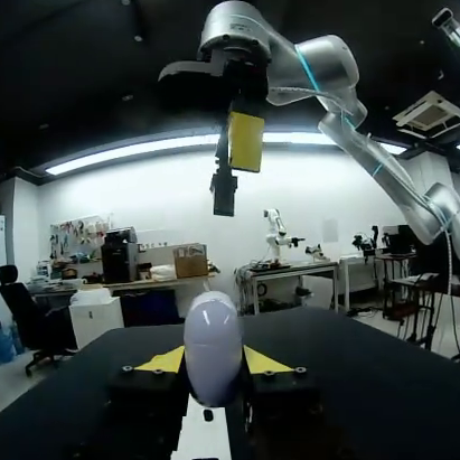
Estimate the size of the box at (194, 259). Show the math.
Physical size ≈ 33.2 cm
Endpoints: (175, 261), (206, 258)
Apparent size = sqrt((206 - 175)^2 + (261 - 258)^2) = 31 px
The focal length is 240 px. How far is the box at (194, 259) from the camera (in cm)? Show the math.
Distance = focal length * physical size / apparent size = 240 * 33.2 / 31 = 257.0 cm
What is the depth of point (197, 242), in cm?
305.3
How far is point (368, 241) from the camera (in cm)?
261.9
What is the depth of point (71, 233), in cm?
306.2
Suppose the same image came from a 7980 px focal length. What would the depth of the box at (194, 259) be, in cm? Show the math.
Distance = focal length * physical size / apparent size = 7980 * 33.2 / 31 = 8546.3 cm
